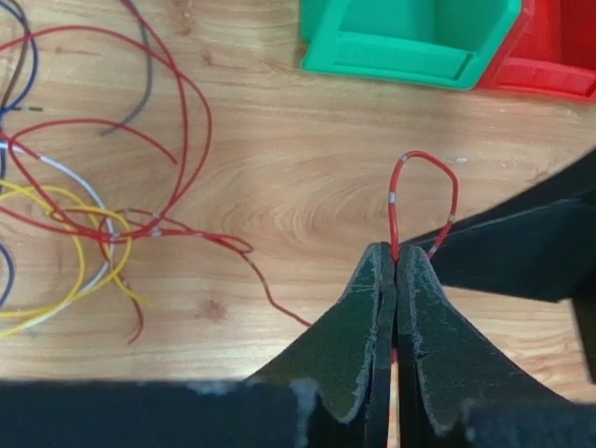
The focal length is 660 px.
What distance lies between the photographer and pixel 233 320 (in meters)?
0.390

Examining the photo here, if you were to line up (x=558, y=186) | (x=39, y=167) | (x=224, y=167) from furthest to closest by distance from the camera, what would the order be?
(x=224, y=167) > (x=39, y=167) > (x=558, y=186)

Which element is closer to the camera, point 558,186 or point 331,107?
point 558,186

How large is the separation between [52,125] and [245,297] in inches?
5.40

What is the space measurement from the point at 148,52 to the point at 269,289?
0.149 meters

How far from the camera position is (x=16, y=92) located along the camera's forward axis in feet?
1.139

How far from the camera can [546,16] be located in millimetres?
482

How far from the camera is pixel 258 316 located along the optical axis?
1.297 feet

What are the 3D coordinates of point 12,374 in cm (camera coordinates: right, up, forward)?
(-13.5, -7.1, 34.7)

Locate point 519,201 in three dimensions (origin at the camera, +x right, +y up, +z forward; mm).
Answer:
(78, 8, 226)

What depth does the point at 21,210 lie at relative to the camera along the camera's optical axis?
1.142 ft

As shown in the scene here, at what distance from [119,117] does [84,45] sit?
4.1 centimetres

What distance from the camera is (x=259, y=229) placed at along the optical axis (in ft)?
1.299

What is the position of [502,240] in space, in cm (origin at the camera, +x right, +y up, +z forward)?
(7.3, -0.6, 23.0)

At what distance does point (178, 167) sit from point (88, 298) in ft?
0.269

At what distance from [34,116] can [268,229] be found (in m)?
0.136

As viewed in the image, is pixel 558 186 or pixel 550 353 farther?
pixel 550 353

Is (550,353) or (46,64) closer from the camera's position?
(46,64)

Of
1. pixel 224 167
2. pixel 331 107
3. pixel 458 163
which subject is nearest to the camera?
pixel 224 167

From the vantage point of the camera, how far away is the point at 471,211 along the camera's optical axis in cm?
45.7

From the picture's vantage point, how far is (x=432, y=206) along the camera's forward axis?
1.454ft

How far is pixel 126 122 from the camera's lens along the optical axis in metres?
0.367

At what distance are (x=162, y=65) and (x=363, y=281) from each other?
0.944 ft
